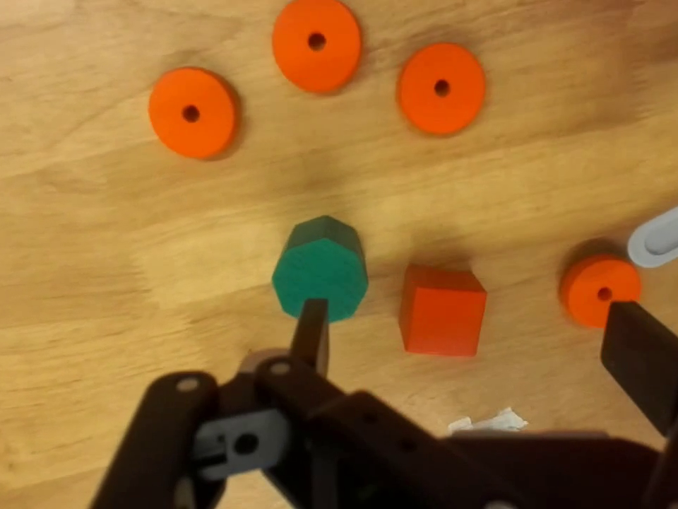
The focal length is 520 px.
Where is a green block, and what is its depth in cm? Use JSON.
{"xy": [319, 273], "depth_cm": 20.8}
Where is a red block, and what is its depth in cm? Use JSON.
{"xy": [445, 322], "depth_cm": 22.7}
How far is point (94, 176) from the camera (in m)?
0.23
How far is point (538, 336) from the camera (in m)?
0.27
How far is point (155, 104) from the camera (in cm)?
21.4
